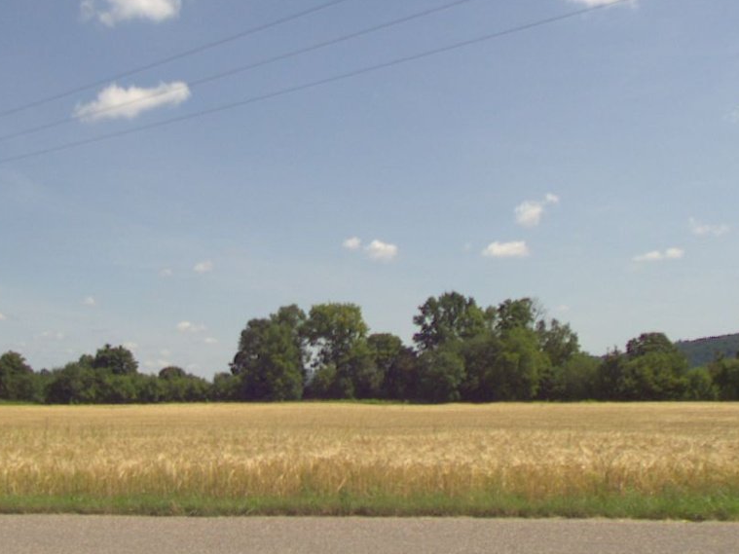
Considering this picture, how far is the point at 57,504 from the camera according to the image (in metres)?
10.8

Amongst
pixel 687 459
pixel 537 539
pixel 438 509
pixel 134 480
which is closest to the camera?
pixel 537 539

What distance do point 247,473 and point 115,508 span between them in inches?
80.8

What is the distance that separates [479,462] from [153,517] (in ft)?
13.6

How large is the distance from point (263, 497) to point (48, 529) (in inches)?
127

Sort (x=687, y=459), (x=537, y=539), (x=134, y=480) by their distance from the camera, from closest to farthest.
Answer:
(x=537, y=539)
(x=134, y=480)
(x=687, y=459)

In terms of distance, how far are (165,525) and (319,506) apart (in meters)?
1.83

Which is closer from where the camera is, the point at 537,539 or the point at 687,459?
the point at 537,539

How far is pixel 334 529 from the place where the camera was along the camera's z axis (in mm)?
9388

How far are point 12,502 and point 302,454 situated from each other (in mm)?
3801

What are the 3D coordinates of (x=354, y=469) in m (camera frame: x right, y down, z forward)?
(-0.21, 2.42, 12.45)

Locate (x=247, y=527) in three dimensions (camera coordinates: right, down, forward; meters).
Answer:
(-1.20, 2.41, 9.39)

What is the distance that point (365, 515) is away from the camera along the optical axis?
1048 cm

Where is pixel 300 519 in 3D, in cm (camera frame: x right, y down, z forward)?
(-74, 251, 1018)

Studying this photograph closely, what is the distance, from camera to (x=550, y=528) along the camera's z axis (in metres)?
9.50

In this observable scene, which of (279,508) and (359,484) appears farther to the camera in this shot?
(359,484)

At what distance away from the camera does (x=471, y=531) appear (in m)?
9.29

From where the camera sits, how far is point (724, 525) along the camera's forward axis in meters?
9.94

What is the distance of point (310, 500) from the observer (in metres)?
10.7

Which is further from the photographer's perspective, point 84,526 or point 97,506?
point 97,506

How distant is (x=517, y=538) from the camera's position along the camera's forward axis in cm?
881

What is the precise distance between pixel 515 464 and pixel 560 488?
0.69 metres

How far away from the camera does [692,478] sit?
12546mm
